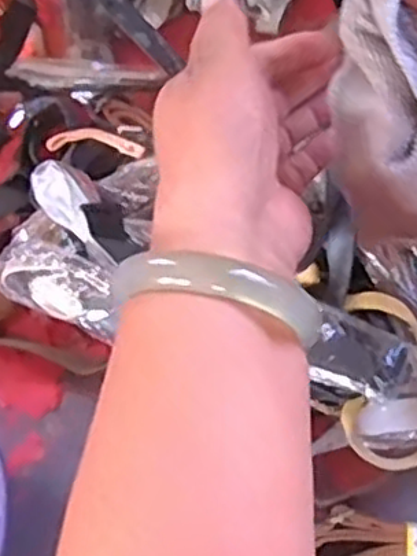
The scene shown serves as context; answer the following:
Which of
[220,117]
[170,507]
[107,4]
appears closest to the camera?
[170,507]

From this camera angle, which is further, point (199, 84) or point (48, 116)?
point (48, 116)

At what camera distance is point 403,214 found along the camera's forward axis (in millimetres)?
317

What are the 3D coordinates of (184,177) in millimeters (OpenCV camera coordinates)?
(-8, -35, 290)

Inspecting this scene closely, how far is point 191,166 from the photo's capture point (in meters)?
0.290

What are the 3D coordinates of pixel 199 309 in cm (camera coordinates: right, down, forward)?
(-0.2, 1.0, 26.6)

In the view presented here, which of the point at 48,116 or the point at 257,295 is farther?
the point at 48,116

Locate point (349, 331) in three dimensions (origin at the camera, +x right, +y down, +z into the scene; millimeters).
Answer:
(116, 44, 666)

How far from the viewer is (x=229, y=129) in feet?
0.951

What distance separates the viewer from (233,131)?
0.290 meters

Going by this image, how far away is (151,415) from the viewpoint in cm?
26.3

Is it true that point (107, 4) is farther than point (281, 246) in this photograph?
Yes

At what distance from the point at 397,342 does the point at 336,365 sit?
0.179ft

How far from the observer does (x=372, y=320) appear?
68.4 centimetres

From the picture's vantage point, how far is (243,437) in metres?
0.259

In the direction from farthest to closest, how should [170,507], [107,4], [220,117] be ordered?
[107,4]
[220,117]
[170,507]

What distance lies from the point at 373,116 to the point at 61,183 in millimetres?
516

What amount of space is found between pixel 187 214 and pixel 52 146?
606 mm

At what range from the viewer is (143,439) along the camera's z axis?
26.2cm

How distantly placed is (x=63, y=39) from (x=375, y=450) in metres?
0.567

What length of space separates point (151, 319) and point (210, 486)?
5.6 centimetres

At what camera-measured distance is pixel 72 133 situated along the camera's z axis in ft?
2.761

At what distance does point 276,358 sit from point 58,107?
673 millimetres
